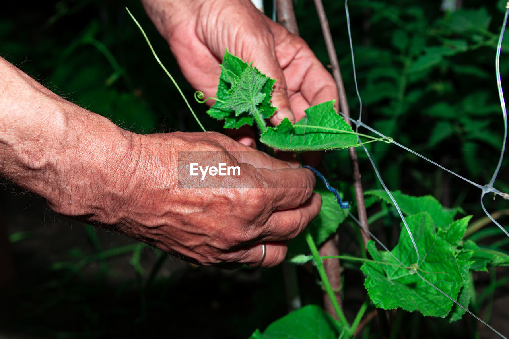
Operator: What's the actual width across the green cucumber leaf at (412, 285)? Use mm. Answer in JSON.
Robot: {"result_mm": 57}
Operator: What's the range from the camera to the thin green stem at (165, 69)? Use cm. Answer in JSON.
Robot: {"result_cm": 35.3}
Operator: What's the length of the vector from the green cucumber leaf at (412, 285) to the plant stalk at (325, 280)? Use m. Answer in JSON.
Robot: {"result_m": 0.052}
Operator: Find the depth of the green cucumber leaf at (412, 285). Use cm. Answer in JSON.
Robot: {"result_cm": 31.5}
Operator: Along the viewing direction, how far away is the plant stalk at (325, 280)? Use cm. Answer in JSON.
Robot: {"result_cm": 33.4}
